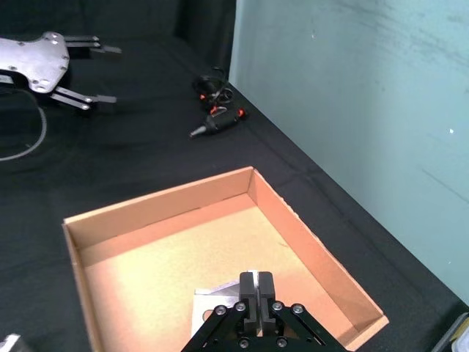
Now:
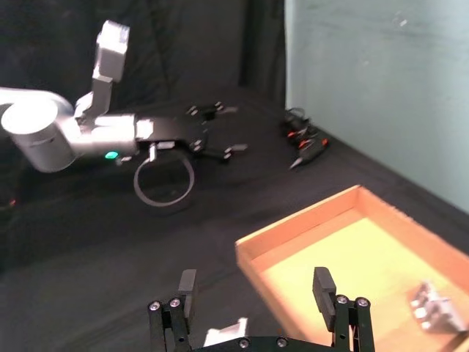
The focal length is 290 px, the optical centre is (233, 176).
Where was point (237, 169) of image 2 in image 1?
[125, 129]
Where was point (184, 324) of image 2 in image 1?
on the gripper
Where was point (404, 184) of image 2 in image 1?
[313, 173]
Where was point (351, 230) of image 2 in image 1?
[233, 220]
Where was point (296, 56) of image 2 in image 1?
[247, 17]
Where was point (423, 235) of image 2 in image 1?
[307, 236]
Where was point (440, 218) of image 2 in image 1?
[339, 216]
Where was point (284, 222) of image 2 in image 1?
[141, 201]
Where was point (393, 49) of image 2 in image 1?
[341, 24]
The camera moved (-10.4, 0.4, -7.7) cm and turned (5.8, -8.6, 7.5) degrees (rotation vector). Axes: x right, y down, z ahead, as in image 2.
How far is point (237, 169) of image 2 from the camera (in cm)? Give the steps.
Same point in image 1: (125, 129)
Lens distortion: small
With the camera's turn undone = (125, 129) rotated by (-5.8, 8.6, -7.5) degrees = (170, 171)
Shift in x = 170 - 237 = -67 px
Pixels from centre = 170 - 233 = -63 px
Depth = (focal length · move right - pixels from centre · move ahead) / shift = (290 · (-10.4) - (-63) · (-7.7)) / (-67) = (-3016 - 485.1) / (-67) = -3501.1 / (-67) = 52.3 cm
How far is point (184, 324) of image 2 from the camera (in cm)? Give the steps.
Same point in image 1: it moves with the camera, so can't triangulate
Depth ≈ 12.3 cm
